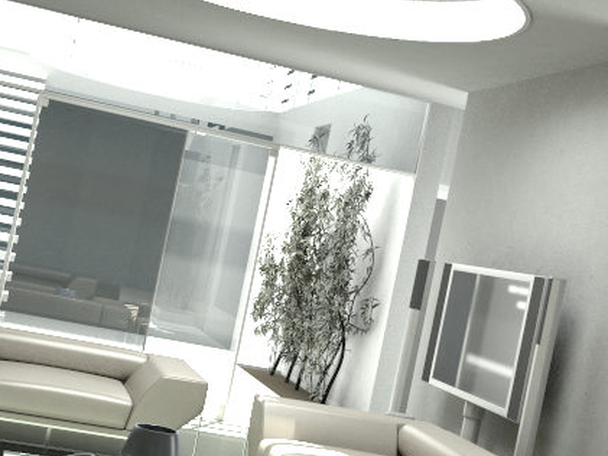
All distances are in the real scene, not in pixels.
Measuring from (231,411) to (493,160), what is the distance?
3185mm

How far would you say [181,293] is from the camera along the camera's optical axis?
31.1 ft

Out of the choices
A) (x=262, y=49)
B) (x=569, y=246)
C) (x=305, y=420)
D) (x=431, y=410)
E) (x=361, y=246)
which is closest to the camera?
(x=305, y=420)

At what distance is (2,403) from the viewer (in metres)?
6.54

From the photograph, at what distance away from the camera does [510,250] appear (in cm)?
776

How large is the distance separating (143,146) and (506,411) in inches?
149

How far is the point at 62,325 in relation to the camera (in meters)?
9.30

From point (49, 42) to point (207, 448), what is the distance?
10.4 feet

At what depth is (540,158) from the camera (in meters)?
7.60

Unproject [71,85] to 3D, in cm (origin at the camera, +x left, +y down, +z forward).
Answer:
(167, -102, 931)

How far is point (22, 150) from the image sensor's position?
925 cm

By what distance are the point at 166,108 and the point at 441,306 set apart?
8.88 feet

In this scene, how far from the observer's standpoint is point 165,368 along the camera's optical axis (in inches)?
275

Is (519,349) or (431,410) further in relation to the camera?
(431,410)

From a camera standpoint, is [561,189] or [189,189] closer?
[561,189]

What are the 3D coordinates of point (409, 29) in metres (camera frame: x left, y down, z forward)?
(-0.62, -1.16, 7.51)

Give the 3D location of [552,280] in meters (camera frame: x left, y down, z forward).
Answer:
(-1.23, 0.26, 6.27)

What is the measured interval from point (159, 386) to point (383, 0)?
2.65m

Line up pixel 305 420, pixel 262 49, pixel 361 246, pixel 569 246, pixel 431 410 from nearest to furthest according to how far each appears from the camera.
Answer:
1. pixel 305 420
2. pixel 569 246
3. pixel 431 410
4. pixel 262 49
5. pixel 361 246

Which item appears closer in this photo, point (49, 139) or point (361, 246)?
point (49, 139)

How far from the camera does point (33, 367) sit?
23.5 feet

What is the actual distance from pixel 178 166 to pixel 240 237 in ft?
2.28

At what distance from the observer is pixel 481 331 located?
7346 mm
